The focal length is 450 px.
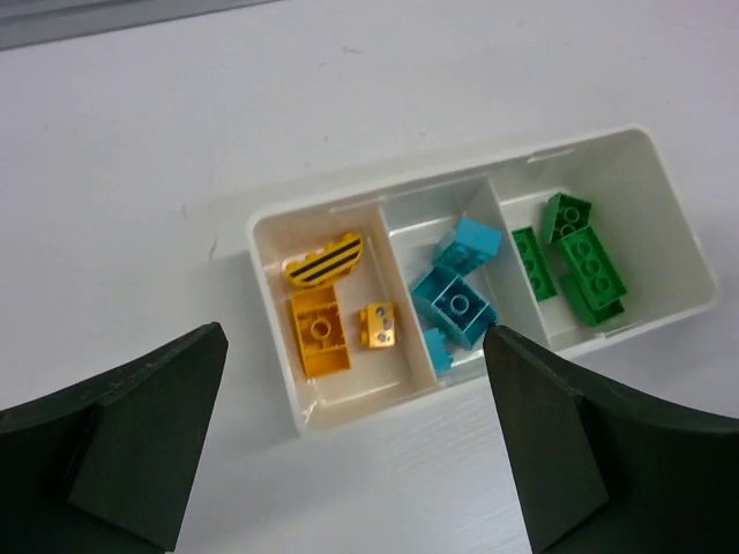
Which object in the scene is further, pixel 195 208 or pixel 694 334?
pixel 694 334

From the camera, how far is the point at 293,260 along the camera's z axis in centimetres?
35.9

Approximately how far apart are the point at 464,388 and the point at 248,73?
0.32 meters

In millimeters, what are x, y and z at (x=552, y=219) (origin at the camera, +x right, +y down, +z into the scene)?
(150, -48, 379)

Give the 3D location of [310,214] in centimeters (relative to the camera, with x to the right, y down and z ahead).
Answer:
(-4.1, -4.1, 29.1)

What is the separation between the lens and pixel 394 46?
42.1cm

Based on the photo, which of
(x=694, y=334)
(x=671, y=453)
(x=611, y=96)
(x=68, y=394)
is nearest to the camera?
(x=671, y=453)

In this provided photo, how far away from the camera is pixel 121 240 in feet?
1.15

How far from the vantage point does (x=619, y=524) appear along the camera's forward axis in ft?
0.24

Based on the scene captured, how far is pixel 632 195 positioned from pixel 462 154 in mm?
142

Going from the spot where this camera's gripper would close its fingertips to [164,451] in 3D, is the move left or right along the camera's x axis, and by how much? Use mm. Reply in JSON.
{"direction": "left", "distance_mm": 43}

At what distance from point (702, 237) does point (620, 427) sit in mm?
450

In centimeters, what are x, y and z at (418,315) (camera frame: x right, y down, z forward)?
(3.6, 3.0, 36.2)

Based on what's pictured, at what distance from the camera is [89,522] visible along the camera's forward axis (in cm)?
7.8

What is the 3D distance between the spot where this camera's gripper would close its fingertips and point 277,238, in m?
0.18

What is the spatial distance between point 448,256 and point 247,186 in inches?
6.87

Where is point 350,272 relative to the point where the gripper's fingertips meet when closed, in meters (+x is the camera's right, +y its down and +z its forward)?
(-0.012, -0.022, 0.207)

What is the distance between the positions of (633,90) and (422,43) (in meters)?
0.22

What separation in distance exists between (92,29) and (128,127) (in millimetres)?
99

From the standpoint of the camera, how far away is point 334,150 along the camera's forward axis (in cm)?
39.0

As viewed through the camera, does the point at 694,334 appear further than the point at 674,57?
No

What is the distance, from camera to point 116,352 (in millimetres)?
331

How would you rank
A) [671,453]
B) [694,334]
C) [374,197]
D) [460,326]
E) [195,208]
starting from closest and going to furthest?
[671,453] → [374,197] → [460,326] → [195,208] → [694,334]

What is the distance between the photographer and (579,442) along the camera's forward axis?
83 mm

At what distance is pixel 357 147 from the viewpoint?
39.4 cm

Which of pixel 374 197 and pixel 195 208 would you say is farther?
pixel 195 208

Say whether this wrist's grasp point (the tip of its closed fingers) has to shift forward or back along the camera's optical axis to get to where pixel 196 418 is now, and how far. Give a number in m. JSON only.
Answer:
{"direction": "back", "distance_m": 0.024}
